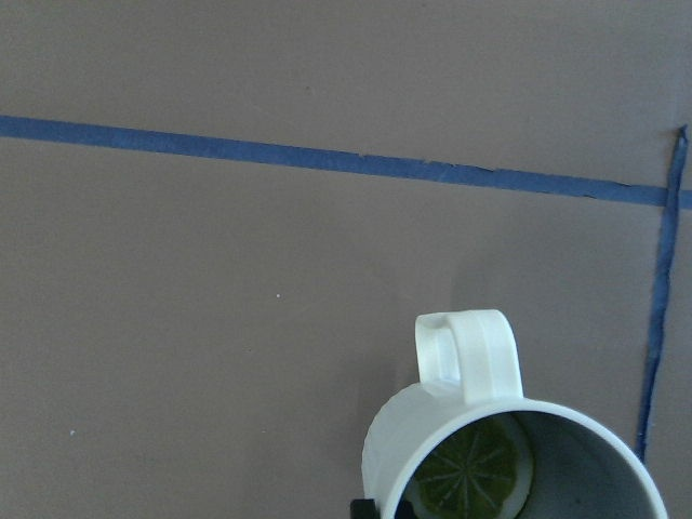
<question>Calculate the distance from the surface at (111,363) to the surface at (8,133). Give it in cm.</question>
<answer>12.1 cm.</answer>
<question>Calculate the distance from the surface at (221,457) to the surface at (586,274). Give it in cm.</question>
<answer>21.0 cm.</answer>
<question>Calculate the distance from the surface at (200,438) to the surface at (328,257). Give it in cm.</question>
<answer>11.0 cm.</answer>
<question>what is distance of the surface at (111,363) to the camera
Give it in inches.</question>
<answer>9.7 in.</answer>
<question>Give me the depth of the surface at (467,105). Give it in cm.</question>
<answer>25.6 cm.</answer>
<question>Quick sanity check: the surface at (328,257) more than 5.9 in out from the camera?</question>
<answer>Yes.</answer>
